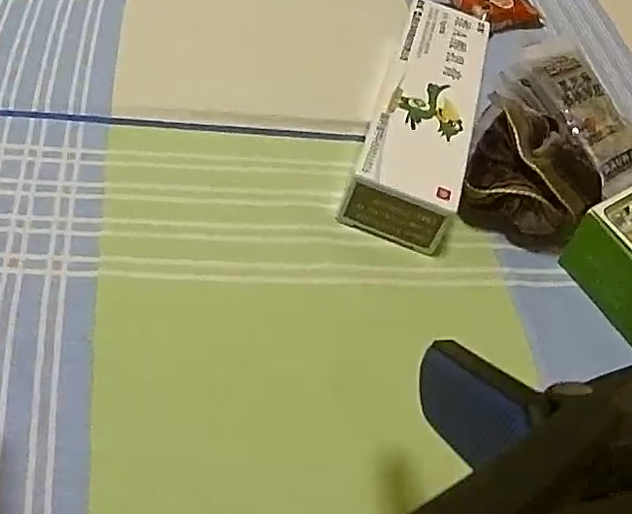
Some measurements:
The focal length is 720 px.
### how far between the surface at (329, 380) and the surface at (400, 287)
47 millimetres

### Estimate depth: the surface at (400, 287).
252 millimetres

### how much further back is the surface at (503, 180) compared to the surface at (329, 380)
40 millimetres

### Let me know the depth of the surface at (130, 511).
182 millimetres

